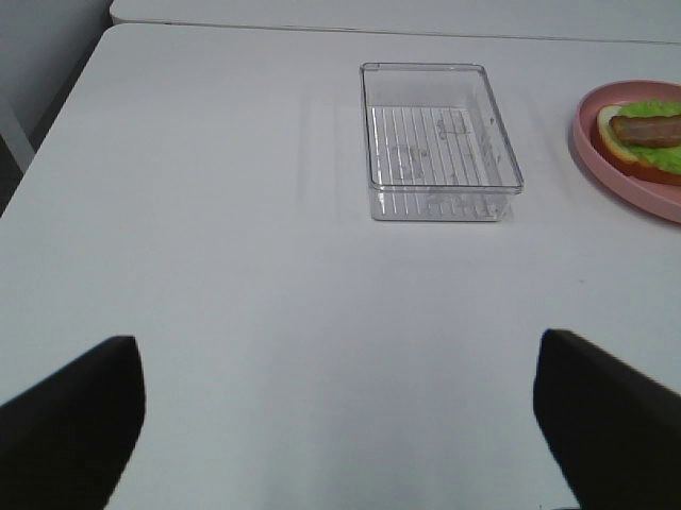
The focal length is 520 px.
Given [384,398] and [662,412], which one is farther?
[384,398]

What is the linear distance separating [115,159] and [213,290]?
7.55 inches

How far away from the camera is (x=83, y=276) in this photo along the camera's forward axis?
42.8 cm

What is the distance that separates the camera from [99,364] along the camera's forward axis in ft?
0.33

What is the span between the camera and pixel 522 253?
46.4 cm

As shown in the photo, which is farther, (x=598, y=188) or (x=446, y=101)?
(x=446, y=101)

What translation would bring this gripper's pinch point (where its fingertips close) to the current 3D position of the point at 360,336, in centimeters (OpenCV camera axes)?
(1.7, 4.9, 28.2)

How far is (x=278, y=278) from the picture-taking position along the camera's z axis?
435 millimetres

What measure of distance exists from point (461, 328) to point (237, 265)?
0.19 m

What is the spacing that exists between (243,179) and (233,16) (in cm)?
31.5

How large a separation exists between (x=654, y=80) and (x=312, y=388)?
576 millimetres

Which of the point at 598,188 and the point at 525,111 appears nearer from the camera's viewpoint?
the point at 598,188

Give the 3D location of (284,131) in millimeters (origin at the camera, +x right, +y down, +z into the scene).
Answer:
(-58, -107, 561)

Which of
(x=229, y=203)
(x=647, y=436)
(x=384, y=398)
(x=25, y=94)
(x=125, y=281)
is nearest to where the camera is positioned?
(x=647, y=436)

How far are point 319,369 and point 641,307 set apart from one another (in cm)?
26.7

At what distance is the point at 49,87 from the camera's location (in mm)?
621

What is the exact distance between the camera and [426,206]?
1.564ft

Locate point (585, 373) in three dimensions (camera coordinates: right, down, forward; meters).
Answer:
(0.047, 0.027, 0.100)

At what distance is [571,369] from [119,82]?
61.2cm

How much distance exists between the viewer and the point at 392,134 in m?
0.57

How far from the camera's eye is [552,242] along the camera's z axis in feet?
1.55

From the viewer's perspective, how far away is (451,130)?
57.4cm

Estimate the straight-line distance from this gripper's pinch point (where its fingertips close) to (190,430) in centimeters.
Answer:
27.0

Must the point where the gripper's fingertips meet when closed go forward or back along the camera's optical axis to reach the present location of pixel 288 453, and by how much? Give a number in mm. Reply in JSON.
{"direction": "forward", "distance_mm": 224}

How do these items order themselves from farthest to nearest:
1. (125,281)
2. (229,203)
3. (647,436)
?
(229,203)
(125,281)
(647,436)

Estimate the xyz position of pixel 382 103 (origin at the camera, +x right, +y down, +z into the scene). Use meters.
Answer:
(0.050, -0.146, 0.599)

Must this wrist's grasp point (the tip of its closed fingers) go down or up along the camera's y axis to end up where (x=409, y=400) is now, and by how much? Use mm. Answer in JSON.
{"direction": "down", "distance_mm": 87}
